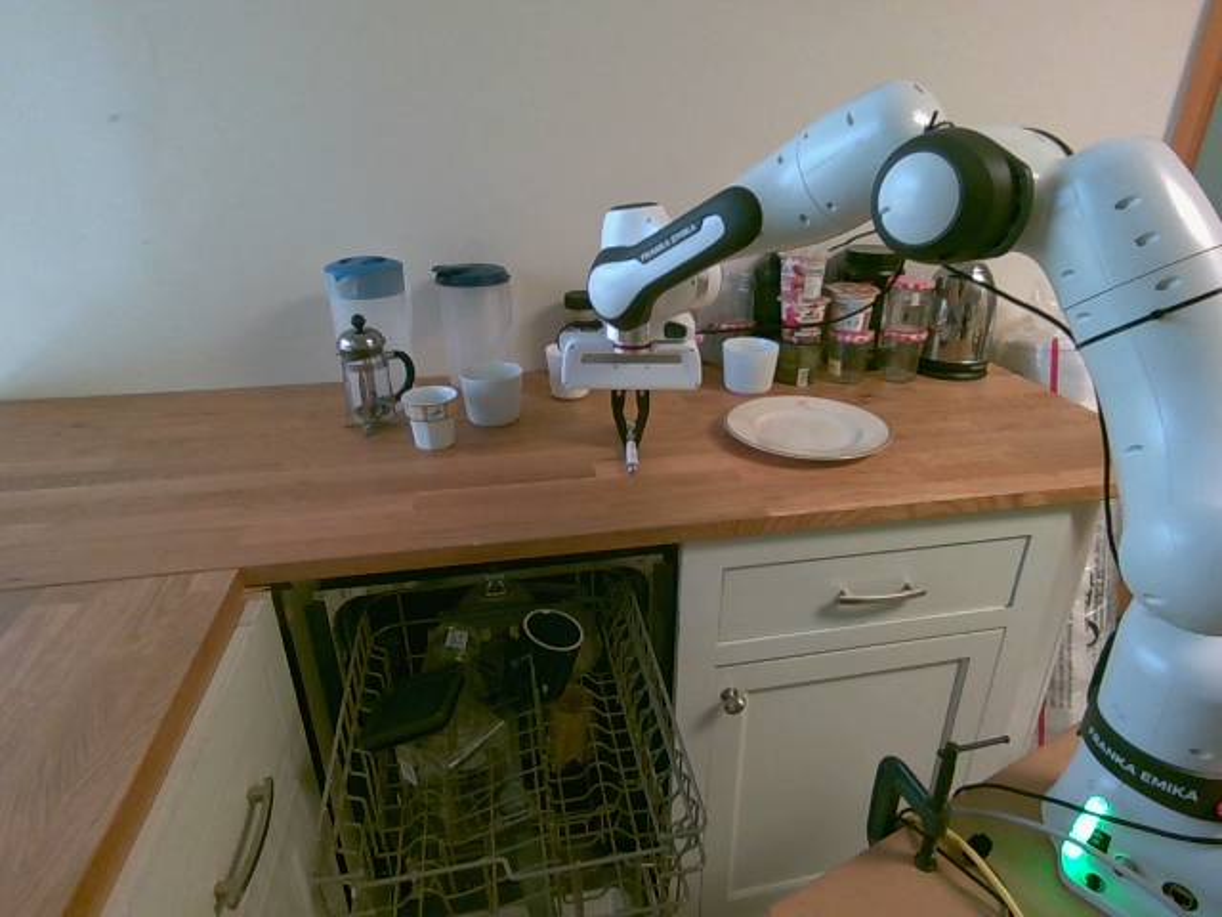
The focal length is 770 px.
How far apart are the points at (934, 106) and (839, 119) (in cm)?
8.1
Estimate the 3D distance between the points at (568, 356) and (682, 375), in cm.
16.4
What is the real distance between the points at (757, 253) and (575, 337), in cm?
34.4
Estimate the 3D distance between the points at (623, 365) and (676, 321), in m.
0.10
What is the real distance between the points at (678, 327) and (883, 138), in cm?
40.9
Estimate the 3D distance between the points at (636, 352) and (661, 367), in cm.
4.6
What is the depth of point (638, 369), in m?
1.08
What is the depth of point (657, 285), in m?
0.85
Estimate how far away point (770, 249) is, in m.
0.79
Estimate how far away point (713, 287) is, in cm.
95.2
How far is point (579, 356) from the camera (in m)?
1.08
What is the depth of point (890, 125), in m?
0.66
